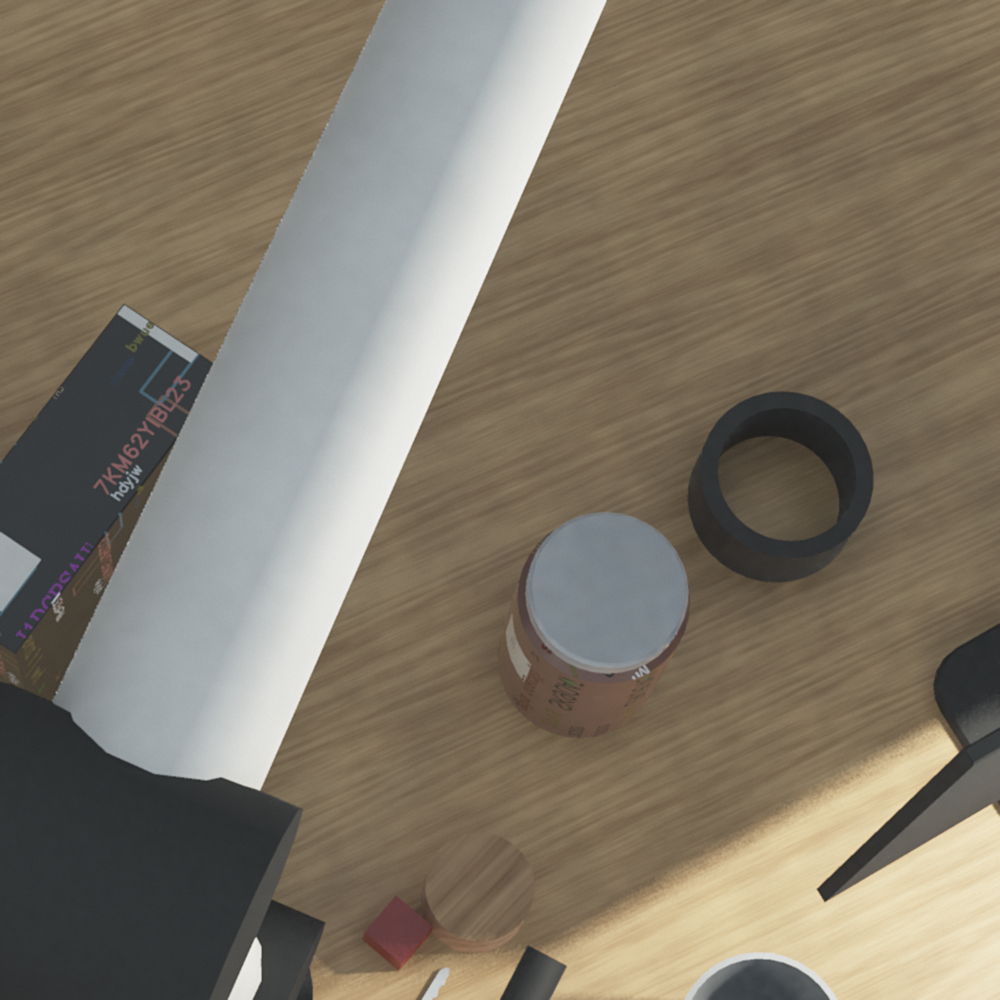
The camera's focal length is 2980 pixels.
pixel (761, 409) distance to camera	1.63 meters
the jar at (592, 624) depth from viewpoint	1.48 meters
the block at (397, 933) camera depth	1.55 meters
nearer to lens (the box at (85, 490) / pixel (278, 270))	pixel (278, 270)
pixel (305, 714) z-depth	1.60 meters
pixel (290, 713) depth value	0.95 meters
line length the box at (85, 490) to pixel (278, 270)	0.43 meters
lens-to-pixel (0, 450) distance	1.63 meters
